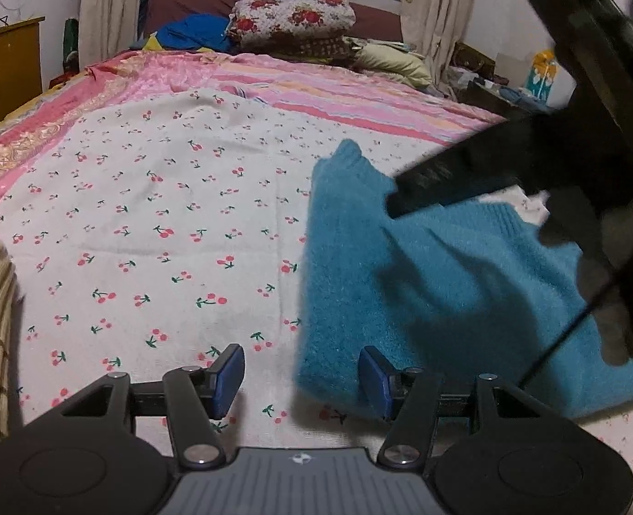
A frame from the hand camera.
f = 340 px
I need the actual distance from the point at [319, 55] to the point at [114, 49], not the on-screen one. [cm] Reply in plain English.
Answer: Around 125.6 cm, point to point.
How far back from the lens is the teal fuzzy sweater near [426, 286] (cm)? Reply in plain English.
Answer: Looks like 21.8 cm.
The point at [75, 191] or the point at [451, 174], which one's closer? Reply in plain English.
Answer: The point at [451, 174] is closer.
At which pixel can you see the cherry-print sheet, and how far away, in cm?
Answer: [151, 230], 26.0 cm
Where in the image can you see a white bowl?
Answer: I'd need a view that shows the white bowl, and this one doesn't.
